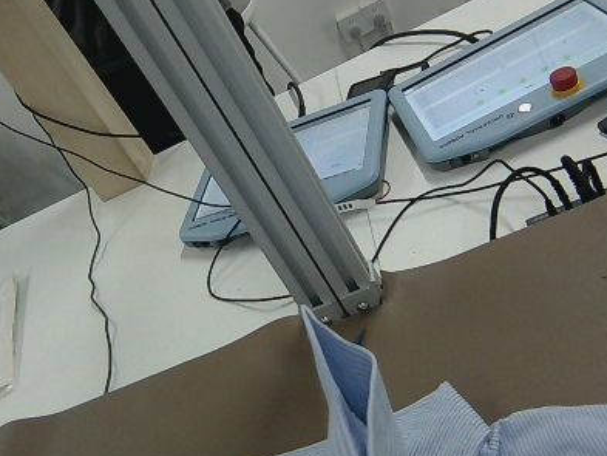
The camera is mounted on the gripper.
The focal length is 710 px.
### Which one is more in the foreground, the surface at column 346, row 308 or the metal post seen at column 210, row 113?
The metal post seen at column 210, row 113, it seems.

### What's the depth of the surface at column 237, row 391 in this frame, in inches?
Roughly 23 in from the viewpoint.

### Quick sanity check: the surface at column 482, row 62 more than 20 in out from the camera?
Yes

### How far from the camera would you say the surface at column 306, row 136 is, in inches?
It's about 40 in away.

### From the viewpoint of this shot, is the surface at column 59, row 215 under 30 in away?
No

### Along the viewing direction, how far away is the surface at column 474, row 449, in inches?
I'd say 17 in.

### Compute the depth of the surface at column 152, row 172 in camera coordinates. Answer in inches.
The depth is 49 in.

